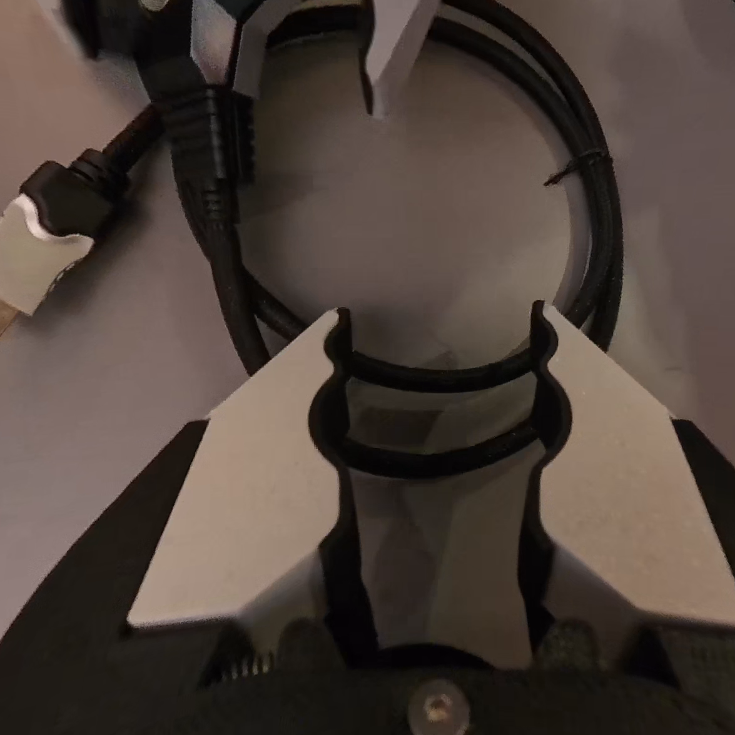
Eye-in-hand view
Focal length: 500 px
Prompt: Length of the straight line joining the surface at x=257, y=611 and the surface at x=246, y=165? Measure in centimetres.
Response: Around 11.4 centimetres

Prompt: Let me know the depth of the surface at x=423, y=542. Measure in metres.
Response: Around 0.161 metres

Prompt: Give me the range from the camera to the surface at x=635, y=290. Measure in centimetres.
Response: Around 18.4 centimetres

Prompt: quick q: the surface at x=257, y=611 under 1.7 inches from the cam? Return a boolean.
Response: False

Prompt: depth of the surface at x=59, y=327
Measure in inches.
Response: Around 6.1 inches

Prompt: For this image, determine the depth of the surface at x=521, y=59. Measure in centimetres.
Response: Around 18.1 centimetres

